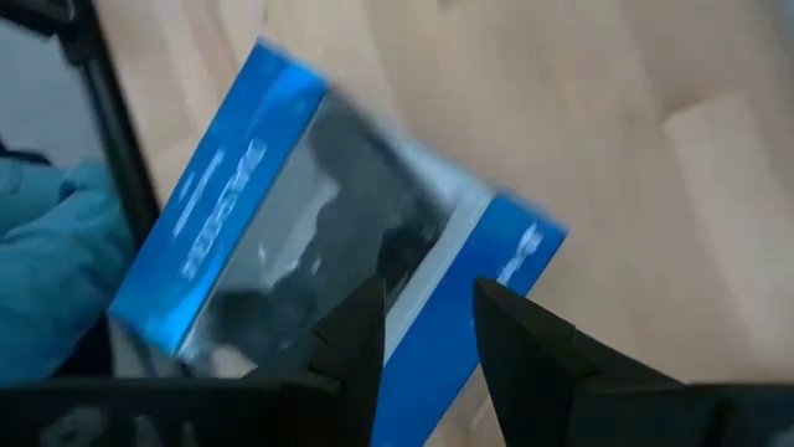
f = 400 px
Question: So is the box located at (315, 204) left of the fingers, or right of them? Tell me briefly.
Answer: My answer: left.

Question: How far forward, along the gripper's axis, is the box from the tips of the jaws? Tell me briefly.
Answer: 12.9 cm.

